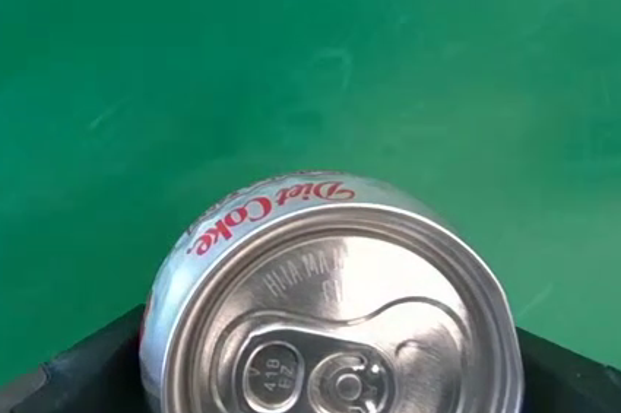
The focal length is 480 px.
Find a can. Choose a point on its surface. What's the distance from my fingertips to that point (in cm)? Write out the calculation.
Where the fingertips would meet: at (308, 326), depth ≈ 11.0 cm
Can: at (333, 369), depth ≈ 7.6 cm
Ahead = object depth − fingertip depth = 7.6 − 11.0 = -3.4 cm
Right of the fingertips ≈ 0.1 cm
Down from the fingertips ≈ 0.1 cm
Distance = √(ahead² + right² + down²) = √((-3.4)² + 0.1² + 0.1²) = 3.4 cm
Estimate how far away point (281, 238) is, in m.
0.07
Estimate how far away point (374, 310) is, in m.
0.08
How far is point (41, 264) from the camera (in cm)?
20.4
